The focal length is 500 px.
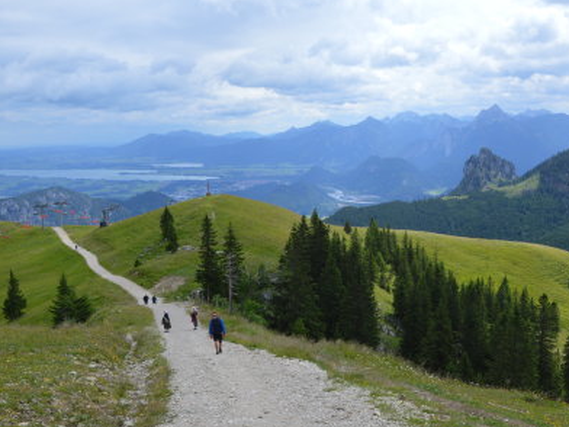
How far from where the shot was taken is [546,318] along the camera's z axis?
68.4 m

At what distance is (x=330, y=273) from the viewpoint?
66129 mm

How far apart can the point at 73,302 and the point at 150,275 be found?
19.3 meters

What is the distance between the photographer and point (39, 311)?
221 feet

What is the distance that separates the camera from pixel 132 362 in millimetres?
33332

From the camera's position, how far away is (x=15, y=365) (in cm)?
2635

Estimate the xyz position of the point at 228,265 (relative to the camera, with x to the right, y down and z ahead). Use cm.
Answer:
(-660, 640, 6026)

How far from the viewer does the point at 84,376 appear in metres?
26.5

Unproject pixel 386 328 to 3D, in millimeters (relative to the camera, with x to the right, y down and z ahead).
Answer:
(15255, 17328, 72506)

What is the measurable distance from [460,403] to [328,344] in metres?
15.0

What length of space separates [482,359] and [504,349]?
192 inches

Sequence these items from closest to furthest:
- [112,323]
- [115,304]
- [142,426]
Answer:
[142,426] < [112,323] < [115,304]

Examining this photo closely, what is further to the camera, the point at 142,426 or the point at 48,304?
the point at 48,304

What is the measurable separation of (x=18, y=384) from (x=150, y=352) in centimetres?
1261

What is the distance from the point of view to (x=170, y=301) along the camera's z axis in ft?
204

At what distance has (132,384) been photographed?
91.0ft

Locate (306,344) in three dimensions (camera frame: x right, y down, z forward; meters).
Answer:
(1.71, 9.81, 36.37)

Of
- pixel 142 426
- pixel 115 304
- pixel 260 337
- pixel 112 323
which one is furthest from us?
pixel 115 304

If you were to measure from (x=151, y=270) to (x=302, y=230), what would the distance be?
24.0m

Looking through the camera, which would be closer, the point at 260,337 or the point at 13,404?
the point at 13,404

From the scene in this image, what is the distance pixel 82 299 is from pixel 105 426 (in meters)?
40.4

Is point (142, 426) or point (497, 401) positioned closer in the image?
point (142, 426)

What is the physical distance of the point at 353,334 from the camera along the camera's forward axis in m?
60.6
